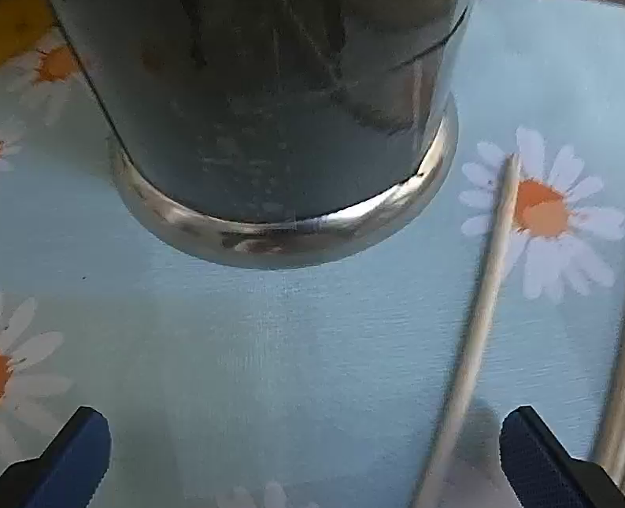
<question>Farther one, point (347, 331) or the dark holder at (273, 0)?
A. the dark holder at (273, 0) B. point (347, 331)</question>
<answer>B.</answer>
<question>Which of point (489, 82) and point (142, 413) is the camera farther from?
A. point (489, 82) B. point (142, 413)</question>
<answer>A.</answer>
<question>depth from camera for point (115, 5)
A. 7 cm B. 13 cm</question>
<answer>A.</answer>
<question>Give the depth of point (506, 135) relative to the camera.
A. 59 cm B. 38 cm C. 16 cm D. 24 cm</question>
<answer>C.</answer>
<question>Hey, which is nearer the camera, point (396, 266) or point (303, 110)?
A. point (303, 110) B. point (396, 266)</question>
<answer>A.</answer>
